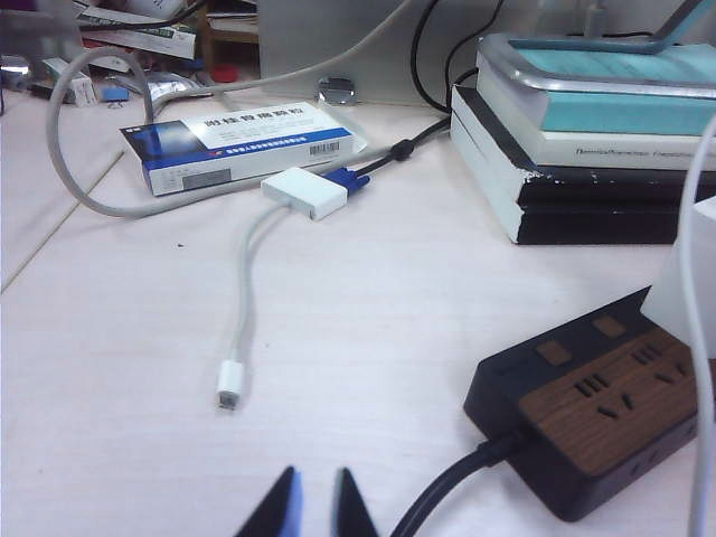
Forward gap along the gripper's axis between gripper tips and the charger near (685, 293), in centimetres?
15.3 cm.
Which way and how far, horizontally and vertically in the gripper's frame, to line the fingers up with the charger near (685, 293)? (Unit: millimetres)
Right by 165 mm / down by 54 mm.
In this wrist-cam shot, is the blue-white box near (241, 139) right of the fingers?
No.
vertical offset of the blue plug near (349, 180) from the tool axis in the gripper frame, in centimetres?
Down by 6.2 cm.
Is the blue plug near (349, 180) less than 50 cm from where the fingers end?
Yes.
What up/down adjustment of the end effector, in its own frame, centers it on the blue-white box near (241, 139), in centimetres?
Down by 3.9 cm.
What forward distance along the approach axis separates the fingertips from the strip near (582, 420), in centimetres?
9.6 cm.
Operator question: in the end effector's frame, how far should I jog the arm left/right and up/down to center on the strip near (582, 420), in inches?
Right by 3.9 in / down by 3.3 in.
